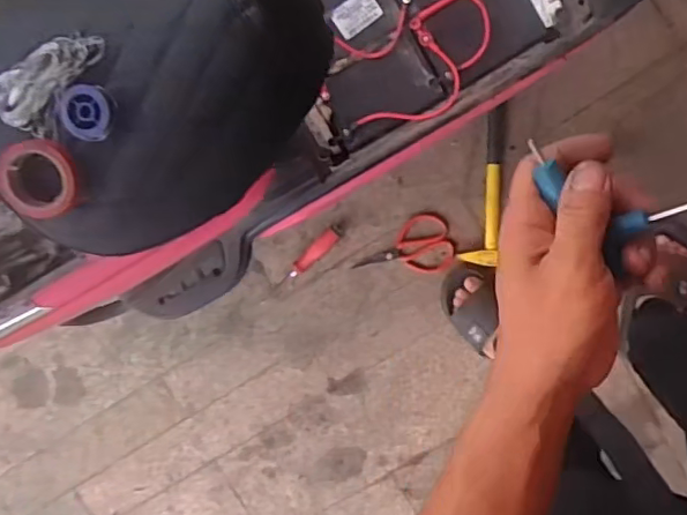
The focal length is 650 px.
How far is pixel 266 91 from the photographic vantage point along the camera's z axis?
49.8 cm

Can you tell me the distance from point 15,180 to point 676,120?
103.1 cm

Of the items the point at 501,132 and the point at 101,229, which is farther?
the point at 501,132

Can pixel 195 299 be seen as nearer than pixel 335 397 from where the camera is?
Yes

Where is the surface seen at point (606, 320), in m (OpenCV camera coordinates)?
(0.126, 0.030, 0.304)

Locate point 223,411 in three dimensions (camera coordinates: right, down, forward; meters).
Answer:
(-0.238, 0.308, 1.328)

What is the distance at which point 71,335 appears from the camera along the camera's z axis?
1.41 meters

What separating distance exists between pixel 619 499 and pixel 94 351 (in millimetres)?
1111

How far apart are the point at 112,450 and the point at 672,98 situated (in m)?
1.29

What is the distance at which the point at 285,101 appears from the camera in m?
0.52

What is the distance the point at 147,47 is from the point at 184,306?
1.906ft

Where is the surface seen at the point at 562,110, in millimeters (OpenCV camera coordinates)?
(383, -257, 1117)

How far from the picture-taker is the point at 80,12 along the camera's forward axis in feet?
1.65

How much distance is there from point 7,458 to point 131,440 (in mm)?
244

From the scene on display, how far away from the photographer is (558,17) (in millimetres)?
822

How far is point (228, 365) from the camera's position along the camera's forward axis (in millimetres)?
1324

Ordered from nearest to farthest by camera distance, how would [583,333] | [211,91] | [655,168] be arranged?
[583,333] < [211,91] < [655,168]

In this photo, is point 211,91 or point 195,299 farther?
point 195,299

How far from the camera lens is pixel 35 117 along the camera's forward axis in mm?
520

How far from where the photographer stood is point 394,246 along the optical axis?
121.4cm

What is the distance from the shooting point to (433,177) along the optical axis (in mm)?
1190

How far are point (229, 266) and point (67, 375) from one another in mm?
652

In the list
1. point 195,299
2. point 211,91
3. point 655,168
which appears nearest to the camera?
point 211,91
